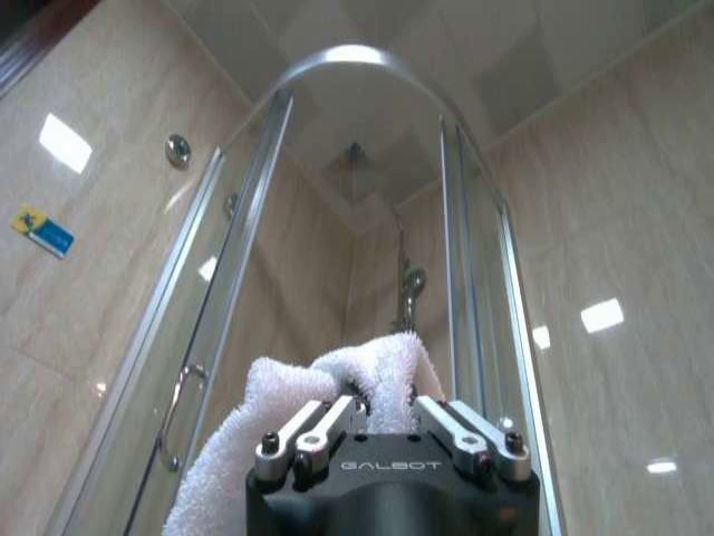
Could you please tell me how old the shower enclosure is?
Sorry, the photo can't show its age.
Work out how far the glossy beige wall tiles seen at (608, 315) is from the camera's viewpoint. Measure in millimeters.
1028 millimetres.
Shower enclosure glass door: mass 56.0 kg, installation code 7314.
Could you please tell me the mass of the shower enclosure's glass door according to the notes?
According to the notes, the glass door has a mass of 56.0 kg.
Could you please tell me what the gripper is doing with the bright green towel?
The towel is actually white or pale rather than green, and the gripper is holding it.
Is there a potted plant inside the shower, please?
No, there is no potted plant to be seen in the shower.
